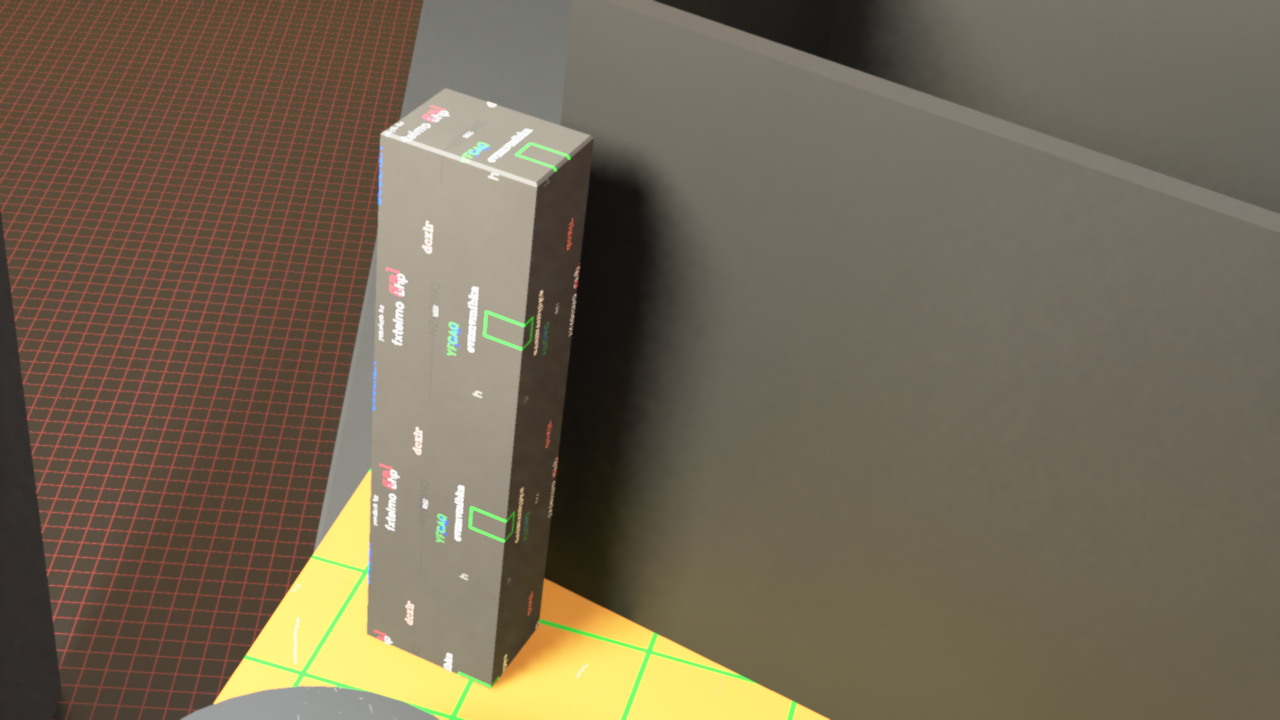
Q1. Guess how far the spot at pixel (682, 646) is from the lens. Roughly is fine.
A1. 56 centimeters

Q2. What's the length of the vector from the spot at pixel (357, 509) to the box @ (470, 375)? Roughly is fine.
A2. 15 centimeters

Q3. Work out how far the box @ (470, 375) is from the camera's viewpoint. Roughly is fine.
A3. 47 centimeters

Q4. Tell me the distance from the viewpoint to the spot at pixel (1097, 279). Roughly is fine.
A4. 42 centimeters

Q5. Checking: how far is the spot at pixel (777, 206) from the spot at pixel (1151, 151)? Roughly is fine.
A5. 20 centimeters

Q6. How much distance separates the camera from the spot at pixel (1271, 626)? Roughly is fine.
A6. 44 centimeters

Q7. Check: the spot at pixel (357, 509) nearer than 80 centimeters to camera? Yes or no?
A7. yes

Q8. Give the depth of the spot at pixel (53, 346) relative to the camera. Roughly is fine.
A8. 212 centimeters

